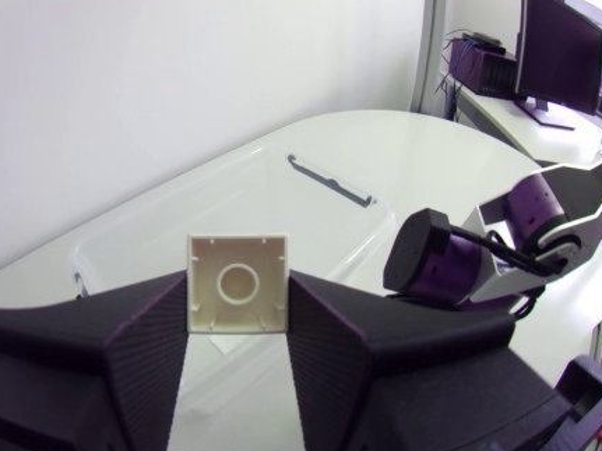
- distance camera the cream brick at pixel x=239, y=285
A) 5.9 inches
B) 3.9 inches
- B
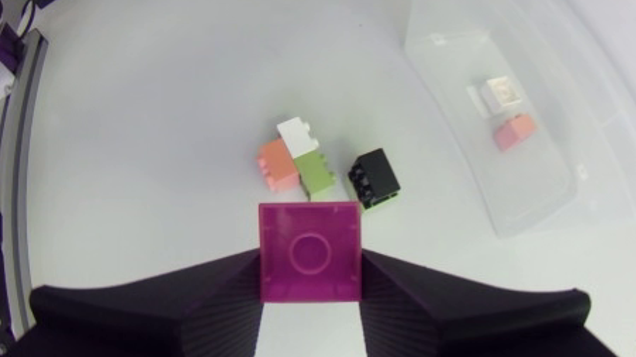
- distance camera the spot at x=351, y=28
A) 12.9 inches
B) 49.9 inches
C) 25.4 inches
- A
